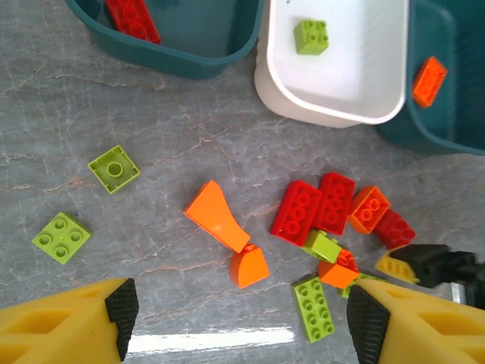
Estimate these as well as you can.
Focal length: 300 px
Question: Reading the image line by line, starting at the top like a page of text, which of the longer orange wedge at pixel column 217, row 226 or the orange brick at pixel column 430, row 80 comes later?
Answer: The longer orange wedge

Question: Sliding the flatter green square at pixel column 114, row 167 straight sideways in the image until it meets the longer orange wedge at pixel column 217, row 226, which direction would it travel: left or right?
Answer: Right

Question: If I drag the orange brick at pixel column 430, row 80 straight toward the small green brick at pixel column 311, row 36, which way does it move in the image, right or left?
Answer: Left

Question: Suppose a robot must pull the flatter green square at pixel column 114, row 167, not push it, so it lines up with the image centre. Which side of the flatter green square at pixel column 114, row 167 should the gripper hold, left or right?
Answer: Right

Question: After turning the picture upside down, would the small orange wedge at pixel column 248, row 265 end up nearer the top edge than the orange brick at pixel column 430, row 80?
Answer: Yes

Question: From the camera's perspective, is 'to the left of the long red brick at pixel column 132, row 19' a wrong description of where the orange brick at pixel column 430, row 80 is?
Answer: Yes

